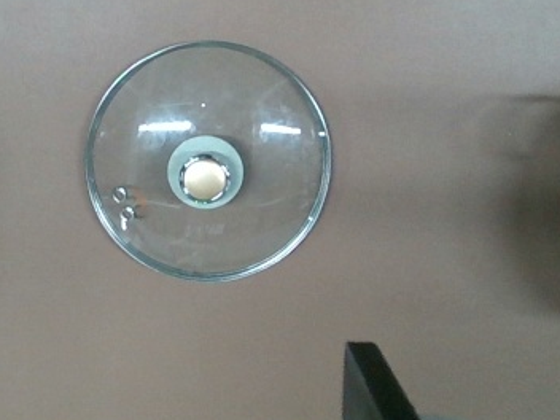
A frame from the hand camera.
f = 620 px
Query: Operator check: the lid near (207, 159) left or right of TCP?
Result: Right.
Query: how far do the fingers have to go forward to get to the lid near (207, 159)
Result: 0.400 m.
